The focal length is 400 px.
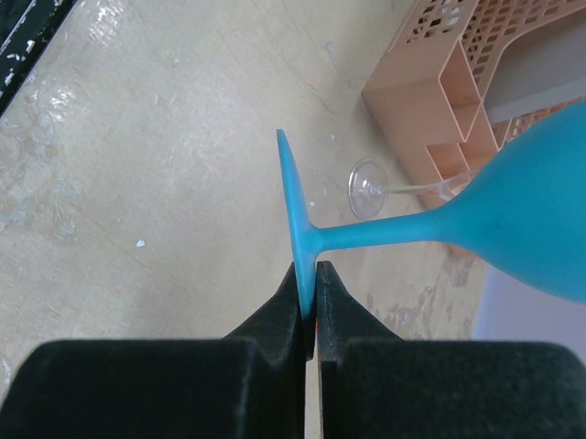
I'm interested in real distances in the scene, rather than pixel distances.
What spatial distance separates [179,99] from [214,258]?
119mm

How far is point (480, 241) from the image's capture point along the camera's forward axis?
0.410 ft

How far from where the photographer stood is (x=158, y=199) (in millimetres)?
277

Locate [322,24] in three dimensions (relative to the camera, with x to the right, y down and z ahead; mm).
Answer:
(29, -185, 377)

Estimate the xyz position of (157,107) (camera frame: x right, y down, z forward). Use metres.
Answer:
(-0.091, -0.075, 0.273)

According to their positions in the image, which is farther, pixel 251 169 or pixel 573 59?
pixel 573 59

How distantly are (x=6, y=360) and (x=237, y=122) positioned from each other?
213mm

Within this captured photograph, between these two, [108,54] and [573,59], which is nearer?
[108,54]

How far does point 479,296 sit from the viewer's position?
26.95 inches

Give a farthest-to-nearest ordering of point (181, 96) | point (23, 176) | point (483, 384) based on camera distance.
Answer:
point (181, 96) → point (23, 176) → point (483, 384)

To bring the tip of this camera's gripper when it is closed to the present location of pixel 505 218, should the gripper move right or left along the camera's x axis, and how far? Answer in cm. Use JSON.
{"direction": "right", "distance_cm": 5.8}

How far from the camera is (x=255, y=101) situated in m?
0.329

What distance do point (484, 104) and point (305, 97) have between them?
9.15 inches

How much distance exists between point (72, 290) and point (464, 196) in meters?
0.227

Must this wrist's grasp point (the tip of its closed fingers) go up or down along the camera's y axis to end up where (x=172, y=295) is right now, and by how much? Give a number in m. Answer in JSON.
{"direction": "down", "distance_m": 0.037}

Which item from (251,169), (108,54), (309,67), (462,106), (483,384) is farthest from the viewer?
(462,106)

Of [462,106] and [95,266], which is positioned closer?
[95,266]

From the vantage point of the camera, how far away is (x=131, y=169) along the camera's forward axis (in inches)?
10.40

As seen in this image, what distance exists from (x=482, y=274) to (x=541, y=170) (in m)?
0.649

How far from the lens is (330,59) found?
0.386m

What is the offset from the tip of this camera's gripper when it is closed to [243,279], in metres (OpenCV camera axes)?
(-0.048, 0.032, 0.180)

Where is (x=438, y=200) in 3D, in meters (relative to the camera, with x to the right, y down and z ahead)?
(0.191, -0.024, 0.513)

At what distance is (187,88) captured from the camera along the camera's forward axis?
287mm

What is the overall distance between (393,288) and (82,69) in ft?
1.279

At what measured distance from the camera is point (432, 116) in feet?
1.300

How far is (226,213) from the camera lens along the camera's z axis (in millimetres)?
315

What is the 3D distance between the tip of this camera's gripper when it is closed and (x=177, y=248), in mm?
165
